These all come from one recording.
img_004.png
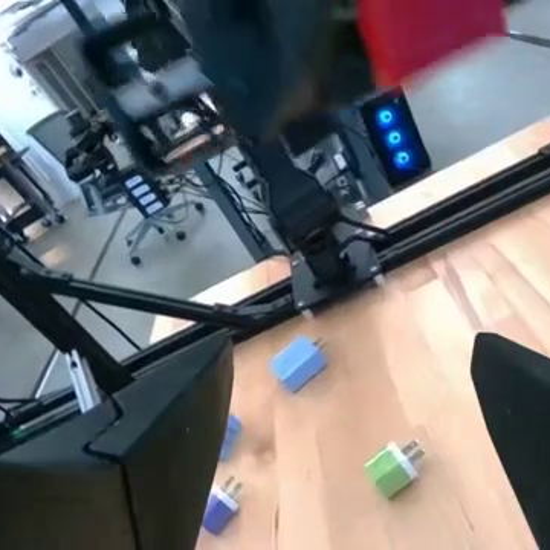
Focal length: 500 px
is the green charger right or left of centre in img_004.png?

right

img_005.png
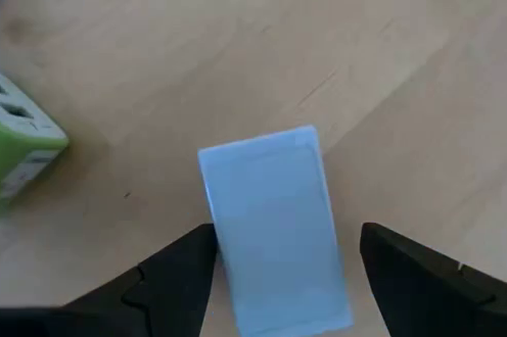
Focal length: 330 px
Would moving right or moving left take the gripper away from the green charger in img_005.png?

right

